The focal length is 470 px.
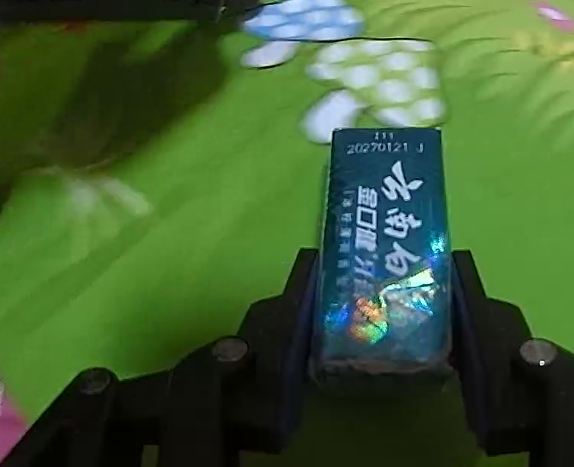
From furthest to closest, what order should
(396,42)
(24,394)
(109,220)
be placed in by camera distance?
1. (396,42)
2. (109,220)
3. (24,394)

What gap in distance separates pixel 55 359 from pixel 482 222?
141 mm

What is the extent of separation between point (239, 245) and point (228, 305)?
0.063 ft

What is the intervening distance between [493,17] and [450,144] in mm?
88

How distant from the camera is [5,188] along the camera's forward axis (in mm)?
158

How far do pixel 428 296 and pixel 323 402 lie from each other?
0.145 feet

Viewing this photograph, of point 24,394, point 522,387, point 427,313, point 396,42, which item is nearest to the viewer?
point 522,387

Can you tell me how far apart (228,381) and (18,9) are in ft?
0.28

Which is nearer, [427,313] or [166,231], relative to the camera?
[427,313]

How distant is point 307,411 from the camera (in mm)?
118

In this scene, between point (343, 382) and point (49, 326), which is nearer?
point (343, 382)

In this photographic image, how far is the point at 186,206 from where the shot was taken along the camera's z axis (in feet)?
0.49

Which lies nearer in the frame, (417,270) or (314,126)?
(417,270)

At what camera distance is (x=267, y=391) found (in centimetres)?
8.0

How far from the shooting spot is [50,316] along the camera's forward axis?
0.442 feet

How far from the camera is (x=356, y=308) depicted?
3.90 inches

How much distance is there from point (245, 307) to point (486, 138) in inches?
4.03

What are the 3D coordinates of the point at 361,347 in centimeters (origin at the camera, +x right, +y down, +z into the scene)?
(1.4, 2.4, 9.4)

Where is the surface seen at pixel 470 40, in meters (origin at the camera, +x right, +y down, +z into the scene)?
(0.079, -0.083, 0.181)

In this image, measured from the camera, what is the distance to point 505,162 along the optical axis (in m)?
0.15

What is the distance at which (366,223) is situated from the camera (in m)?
0.11

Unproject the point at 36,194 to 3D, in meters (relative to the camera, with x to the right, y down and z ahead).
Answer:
(-0.094, -0.009, 0.156)

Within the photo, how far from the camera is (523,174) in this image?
14.7 centimetres
